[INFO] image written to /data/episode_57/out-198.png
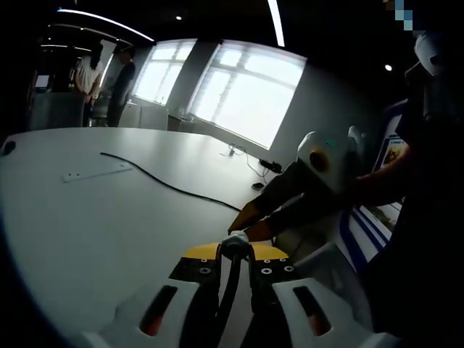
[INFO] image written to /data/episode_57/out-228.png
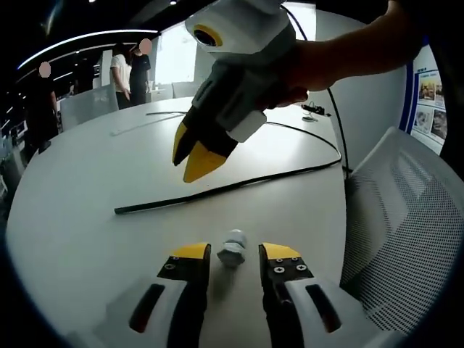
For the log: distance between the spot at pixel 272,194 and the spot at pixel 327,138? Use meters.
about 0.47 m

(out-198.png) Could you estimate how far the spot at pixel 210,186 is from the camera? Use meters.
about 0.67 m

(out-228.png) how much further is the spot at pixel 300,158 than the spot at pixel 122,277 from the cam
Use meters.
about 0.23 m

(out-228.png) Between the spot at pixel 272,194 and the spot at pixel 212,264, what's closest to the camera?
the spot at pixel 212,264

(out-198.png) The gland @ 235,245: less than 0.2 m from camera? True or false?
true

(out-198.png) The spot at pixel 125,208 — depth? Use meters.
about 0.32 m

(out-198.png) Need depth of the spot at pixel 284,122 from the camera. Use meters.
about 2.10 m

